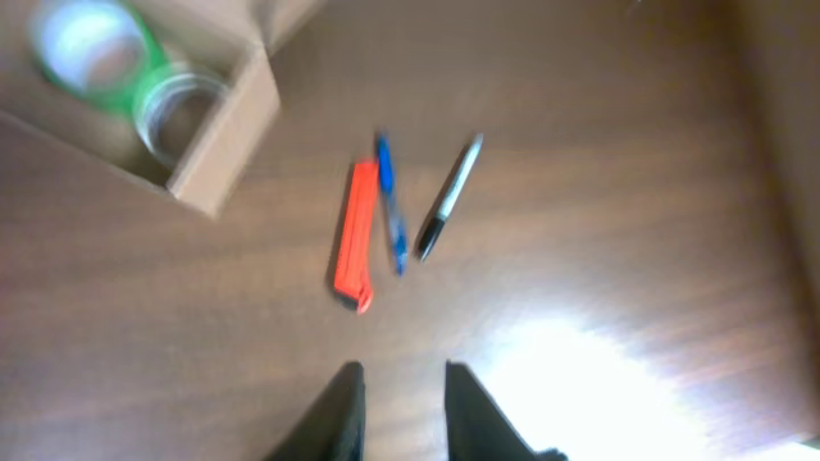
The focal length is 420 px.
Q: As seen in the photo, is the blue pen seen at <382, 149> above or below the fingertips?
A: The blue pen seen at <382, 149> appears above the fingertips in the photo.
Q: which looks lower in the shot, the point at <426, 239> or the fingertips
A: The fingertips are lower in the shot.
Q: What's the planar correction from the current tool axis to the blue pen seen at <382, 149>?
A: Move the gripper 1.1 inches to the left and 1.2 inches down.
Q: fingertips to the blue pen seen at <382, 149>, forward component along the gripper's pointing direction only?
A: Close to 13.7 inches.
